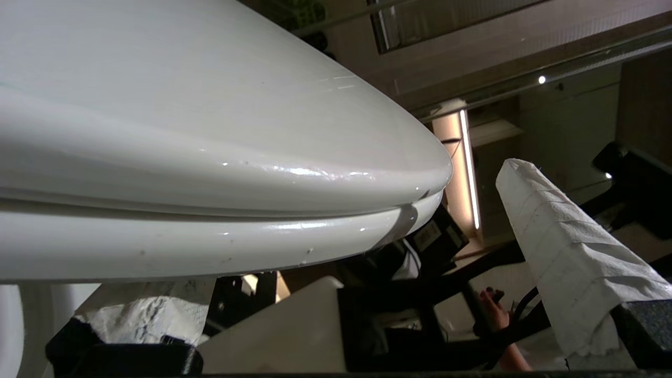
### Is the surface at (428, 71) or the surface at (533, 176) the nearer one?
the surface at (533, 176)

### What's the spatial distance between the surface at (33, 323) and the surface at (351, 63)?
1.53 m

### What's nearer the camera in this picture, the surface at (345, 43) or the surface at (33, 323)?
the surface at (33, 323)

### Please report the distance between the lens and the surface at (458, 67).
1.60 m

